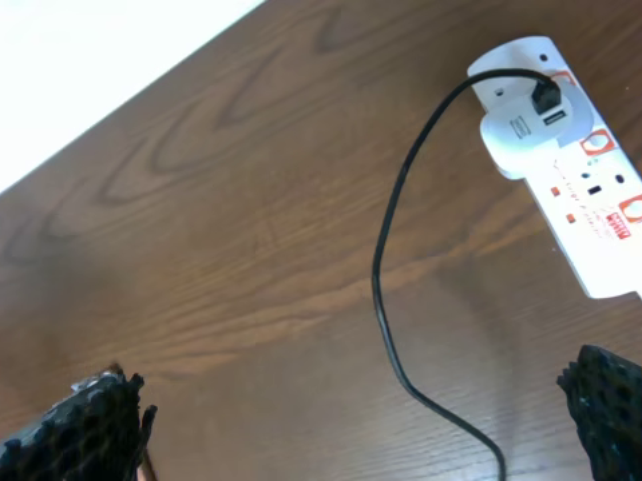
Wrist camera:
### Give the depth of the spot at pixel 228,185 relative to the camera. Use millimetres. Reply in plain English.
The spot at pixel 228,185 has a depth from the camera of 471 millimetres.

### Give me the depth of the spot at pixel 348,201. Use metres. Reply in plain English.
From the viewpoint of this photo, the spot at pixel 348,201 is 0.406 metres away.

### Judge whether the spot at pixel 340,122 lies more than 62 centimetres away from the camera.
Nope

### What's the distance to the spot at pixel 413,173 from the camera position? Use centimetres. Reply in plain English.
In this image, the depth of the spot at pixel 413,173 is roughly 38.1 centimetres.

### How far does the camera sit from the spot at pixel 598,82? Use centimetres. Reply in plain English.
The range from the camera to the spot at pixel 598,82 is 32.6 centimetres.

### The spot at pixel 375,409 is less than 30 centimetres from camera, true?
Nope

